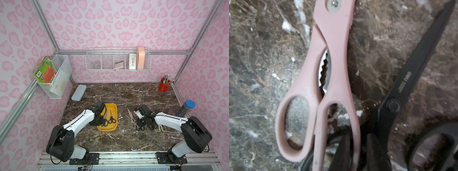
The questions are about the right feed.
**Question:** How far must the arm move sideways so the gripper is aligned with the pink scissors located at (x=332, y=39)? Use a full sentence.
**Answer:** Laterally, the pink scissors located at (x=332, y=39) lies away from the gripper tips by 2 cm left.

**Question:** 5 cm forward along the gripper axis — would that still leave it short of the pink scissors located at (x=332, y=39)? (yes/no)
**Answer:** no

